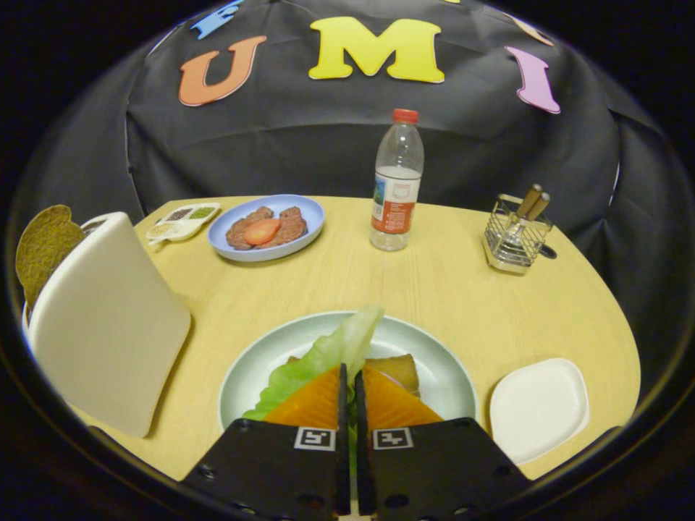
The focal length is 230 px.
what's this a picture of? a gripper reaching over a plate of food on a light wooden table, with a bottle, dishes and a toaster around it.
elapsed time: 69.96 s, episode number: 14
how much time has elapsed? 69.96 seconds have elapsed.
How far back from the lens is the table @ <439, 289>, in inches? Round it. Just the number. 11
From the camera's point of view, is the bread @ <399, 369> or the spot at pixel <418, 311> farther away? spot at pixel <418, 311>
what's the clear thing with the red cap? a plastic bottle
What is the distance between the camera and the spot at pixel <263, 213>, in inches? Round it. Just the number. 17
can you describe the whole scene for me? a gripper with orange fingers is holding something leafy and green over a pale green plate on a light wood table. around it are a white toaster with bread sticking out, a blue plate of food, a bottle, a wire holder with utensils and a small white dish. behind the table there's a black cloth with colorful letters on it.
I want to know how far the bread @ <399, 369> is from the table @ <439, 289>. (Unit: inches) Round it. Just the number. 6
